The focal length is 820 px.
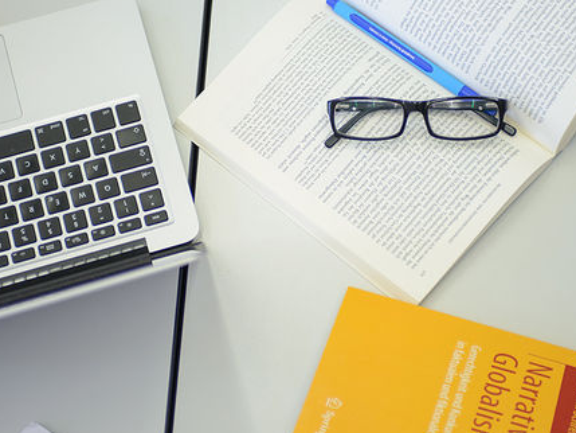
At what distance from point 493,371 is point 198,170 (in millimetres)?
340

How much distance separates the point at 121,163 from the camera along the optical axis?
0.75 metres

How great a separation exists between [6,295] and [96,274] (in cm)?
8

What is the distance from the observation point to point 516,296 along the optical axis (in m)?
0.77

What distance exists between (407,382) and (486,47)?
1.06 ft

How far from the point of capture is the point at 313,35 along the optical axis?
840mm

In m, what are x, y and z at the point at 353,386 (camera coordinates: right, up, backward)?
(0.06, -0.15, -0.75)

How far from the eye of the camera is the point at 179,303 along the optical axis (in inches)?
31.2

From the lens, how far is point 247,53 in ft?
2.75

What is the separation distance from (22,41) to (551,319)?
1.95 ft

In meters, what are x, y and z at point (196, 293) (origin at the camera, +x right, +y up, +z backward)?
(-0.09, -0.07, -0.79)

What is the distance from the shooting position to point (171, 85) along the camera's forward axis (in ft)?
2.77

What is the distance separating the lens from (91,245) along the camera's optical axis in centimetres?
73

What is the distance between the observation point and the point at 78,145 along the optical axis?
2.47 feet

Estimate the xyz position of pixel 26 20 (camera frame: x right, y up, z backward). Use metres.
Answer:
(-0.27, 0.20, -0.84)

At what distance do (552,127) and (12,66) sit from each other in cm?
54

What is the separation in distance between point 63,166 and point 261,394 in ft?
0.92

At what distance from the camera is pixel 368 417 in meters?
0.74
